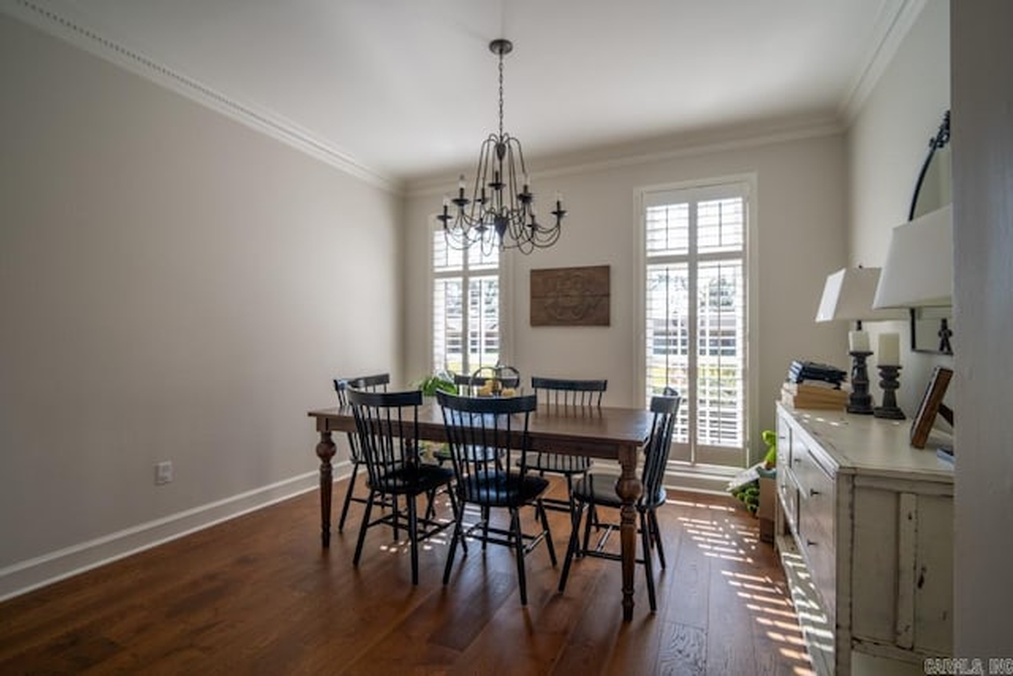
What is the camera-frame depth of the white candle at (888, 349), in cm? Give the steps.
Edge pixels: (888, 332), (888, 366)
True size parallel to the image plane ≈ 14.6 cm
Size in the image = 366 − 332 = 34 px
Focal length ≈ 470 px
Distance = focal length × true size / size in the image = 470 × 14.6 / 34 = 201.8 cm
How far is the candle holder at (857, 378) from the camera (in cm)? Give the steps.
Edge pixels: (859, 350), (859, 414)
True size parallel to the image plane ≈ 28.8 cm
Size in the image = 414 − 350 = 64 px
Distance = focal length × true size / size in the image = 470 × 28.8 / 64 = 211.5 cm
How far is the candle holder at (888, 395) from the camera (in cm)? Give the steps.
Edge pixels: (889, 364), (889, 419)
True size parallel to the image plane ≈ 23.6 cm
Size in the image = 419 − 364 = 55 px
Distance = focal length × true size / size in the image = 470 × 23.6 / 55 = 201.7 cm
